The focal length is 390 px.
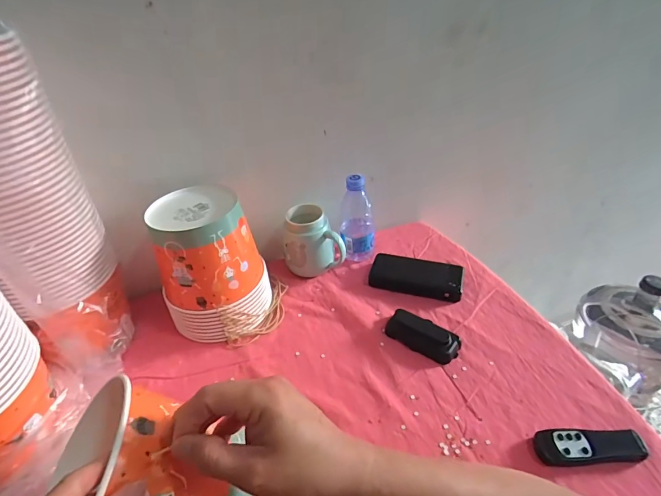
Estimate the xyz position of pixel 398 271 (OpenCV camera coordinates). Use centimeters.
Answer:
(12.0, 4.1, 69.5)

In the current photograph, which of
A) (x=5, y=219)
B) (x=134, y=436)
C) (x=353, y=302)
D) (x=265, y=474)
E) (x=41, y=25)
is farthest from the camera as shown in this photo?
(x=353, y=302)

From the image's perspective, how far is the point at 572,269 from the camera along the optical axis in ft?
3.610

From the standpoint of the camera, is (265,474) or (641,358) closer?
(265,474)

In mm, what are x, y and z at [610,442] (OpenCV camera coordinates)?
(319, 222, 448)

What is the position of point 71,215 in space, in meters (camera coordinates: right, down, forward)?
(-0.311, -0.040, 0.471)

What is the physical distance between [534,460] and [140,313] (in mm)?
598

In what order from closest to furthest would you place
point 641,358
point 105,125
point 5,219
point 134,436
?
point 134,436 < point 5,219 < point 105,125 < point 641,358

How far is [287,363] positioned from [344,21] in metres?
0.509

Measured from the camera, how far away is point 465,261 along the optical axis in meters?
0.723

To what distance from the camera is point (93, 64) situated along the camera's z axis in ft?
1.654

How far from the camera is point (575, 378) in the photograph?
526 millimetres

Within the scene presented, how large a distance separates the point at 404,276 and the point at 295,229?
0.207 m

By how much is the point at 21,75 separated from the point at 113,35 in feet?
0.467

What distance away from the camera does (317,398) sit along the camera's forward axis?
1.713ft

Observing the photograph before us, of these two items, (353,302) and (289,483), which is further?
(353,302)

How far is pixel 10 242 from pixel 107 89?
0.238 meters

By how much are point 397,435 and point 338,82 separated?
0.521 meters

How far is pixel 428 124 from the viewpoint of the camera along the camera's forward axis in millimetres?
778

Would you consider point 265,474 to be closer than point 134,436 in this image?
Yes

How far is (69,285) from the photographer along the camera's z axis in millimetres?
483

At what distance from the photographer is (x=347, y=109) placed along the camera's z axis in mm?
660

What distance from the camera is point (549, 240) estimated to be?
1069 millimetres
